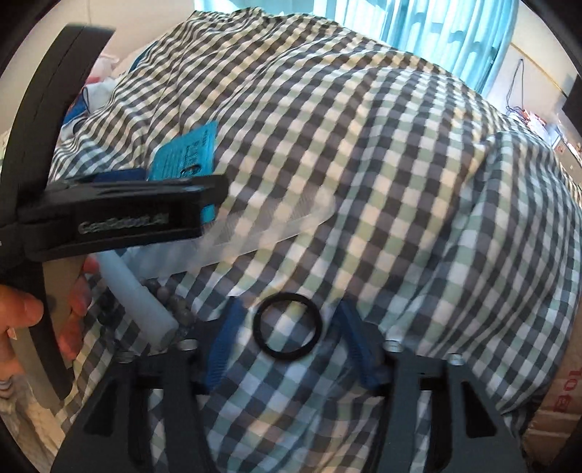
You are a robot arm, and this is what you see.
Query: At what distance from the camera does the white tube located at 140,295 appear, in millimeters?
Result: It's about 112 millimeters away.
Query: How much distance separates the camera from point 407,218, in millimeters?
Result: Point 407,218 sits about 113 millimeters away.
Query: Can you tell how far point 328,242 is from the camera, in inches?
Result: It's roughly 5.1 inches from the lens.
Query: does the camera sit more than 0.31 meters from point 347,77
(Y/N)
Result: N.
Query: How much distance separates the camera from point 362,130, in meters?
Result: Its depth is about 0.140 meters.
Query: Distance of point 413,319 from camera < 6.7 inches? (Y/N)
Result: Y.
